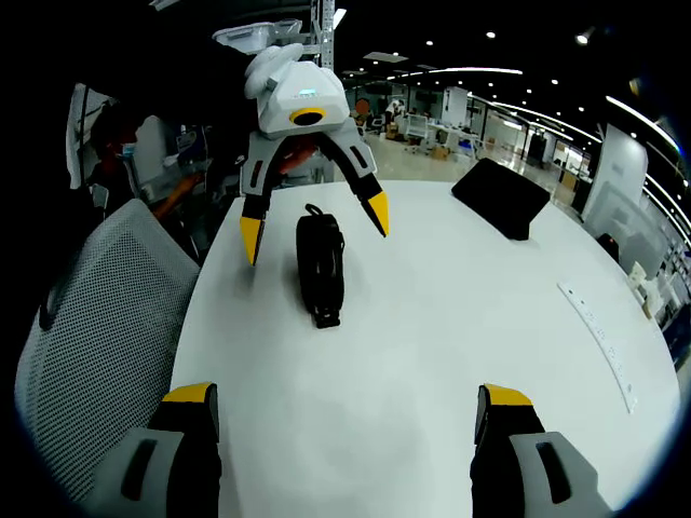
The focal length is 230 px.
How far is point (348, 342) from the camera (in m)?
0.22
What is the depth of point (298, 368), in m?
0.20
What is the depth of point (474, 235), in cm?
36.7
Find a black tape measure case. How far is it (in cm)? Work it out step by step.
Position in the image: (320, 237)
Opposite edges: (298, 266), (341, 266)
Apparent span = 341 - 298 = 43 px
Physical span ~ 4.6 cm
Distance from the camera = focal length * physical span / apparent span = 230 * 4.6 / 43 = 24.6 cm
